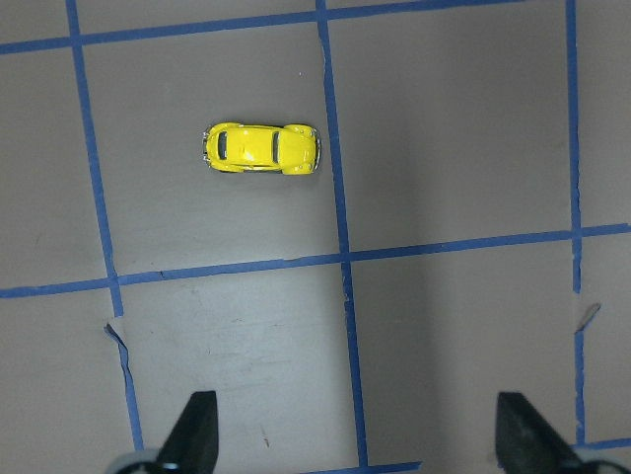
1. Robot, is the car under 0.14 m from your finger tips? Format: JSON
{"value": false}
